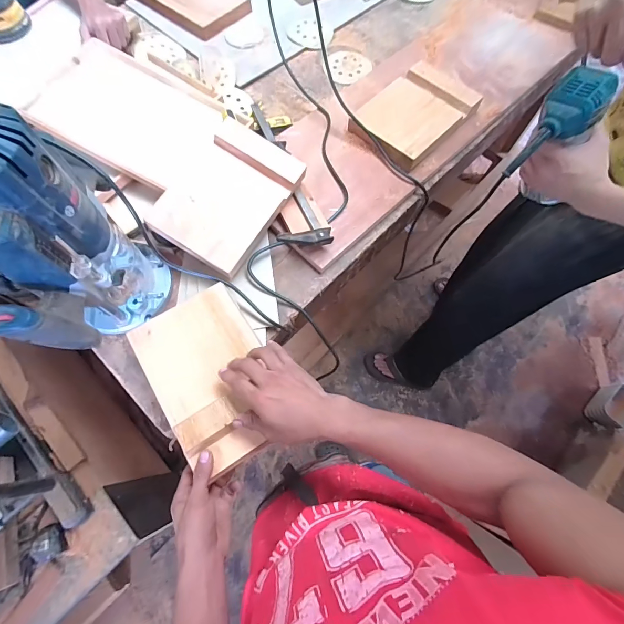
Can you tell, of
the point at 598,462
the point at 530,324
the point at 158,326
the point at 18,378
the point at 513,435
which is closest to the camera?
the point at 158,326

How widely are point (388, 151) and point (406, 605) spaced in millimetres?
702

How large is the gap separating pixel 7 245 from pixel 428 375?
136.4 cm

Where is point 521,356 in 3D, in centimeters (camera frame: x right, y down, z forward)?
(88.1, 18.7, 144.1)

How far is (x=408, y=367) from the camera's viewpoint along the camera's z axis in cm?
144.0

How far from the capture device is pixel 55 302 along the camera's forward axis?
1.407ft

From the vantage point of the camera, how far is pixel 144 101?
71.6 cm

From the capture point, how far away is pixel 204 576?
396 millimetres

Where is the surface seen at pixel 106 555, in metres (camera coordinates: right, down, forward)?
(-0.435, 0.515, 0.724)

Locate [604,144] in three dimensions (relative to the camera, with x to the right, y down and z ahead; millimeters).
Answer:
(430, -246, 502)

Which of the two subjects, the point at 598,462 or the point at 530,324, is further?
the point at 530,324

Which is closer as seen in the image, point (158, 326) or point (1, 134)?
point (1, 134)

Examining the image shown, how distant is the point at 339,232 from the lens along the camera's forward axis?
0.660 meters

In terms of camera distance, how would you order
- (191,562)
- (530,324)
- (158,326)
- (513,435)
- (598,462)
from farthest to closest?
(530,324)
(513,435)
(598,462)
(158,326)
(191,562)

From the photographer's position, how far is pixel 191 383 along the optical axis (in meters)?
0.508

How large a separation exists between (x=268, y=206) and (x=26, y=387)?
0.744m

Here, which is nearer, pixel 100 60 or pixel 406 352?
pixel 100 60

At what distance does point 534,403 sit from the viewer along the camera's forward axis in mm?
1367

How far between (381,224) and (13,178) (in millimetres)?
556

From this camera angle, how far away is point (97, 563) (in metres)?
0.715

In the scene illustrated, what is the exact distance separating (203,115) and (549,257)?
0.805m

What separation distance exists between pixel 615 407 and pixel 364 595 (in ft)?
4.829

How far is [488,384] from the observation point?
55.71 inches
